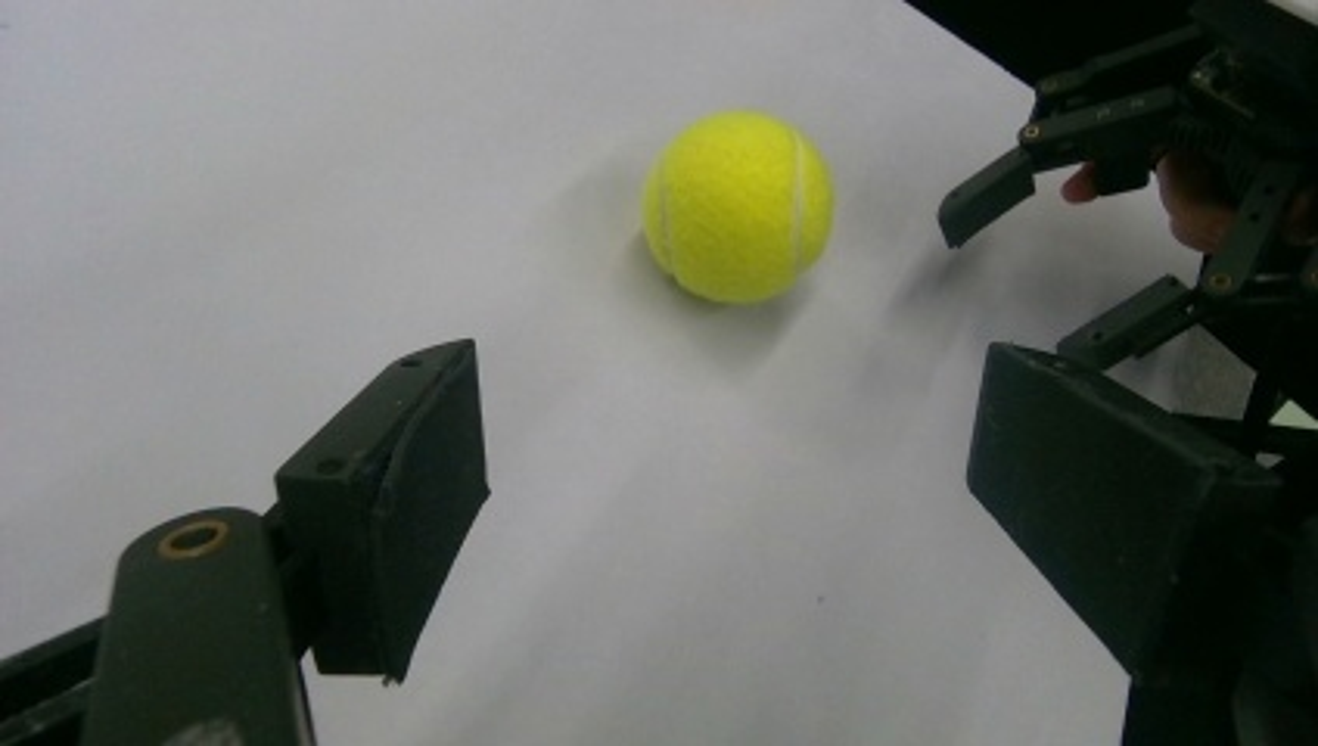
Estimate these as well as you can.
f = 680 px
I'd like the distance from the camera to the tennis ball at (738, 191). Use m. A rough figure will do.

0.21m.

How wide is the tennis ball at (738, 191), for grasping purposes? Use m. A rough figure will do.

0.06m.

